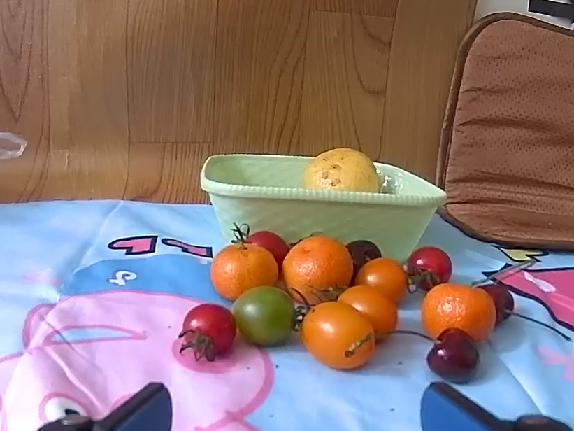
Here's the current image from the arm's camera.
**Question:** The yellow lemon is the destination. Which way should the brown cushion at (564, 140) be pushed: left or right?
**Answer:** left

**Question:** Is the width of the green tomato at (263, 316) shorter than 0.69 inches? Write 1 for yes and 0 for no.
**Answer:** 0

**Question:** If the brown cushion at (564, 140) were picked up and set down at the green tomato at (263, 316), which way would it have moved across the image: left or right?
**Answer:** left

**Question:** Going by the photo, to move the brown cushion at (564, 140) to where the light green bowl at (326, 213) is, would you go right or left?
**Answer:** left

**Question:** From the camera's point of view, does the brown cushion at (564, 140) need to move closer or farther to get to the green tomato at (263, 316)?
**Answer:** closer

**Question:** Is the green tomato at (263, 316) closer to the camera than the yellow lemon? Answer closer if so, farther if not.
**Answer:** closer

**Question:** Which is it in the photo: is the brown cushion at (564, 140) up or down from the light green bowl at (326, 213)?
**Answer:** up

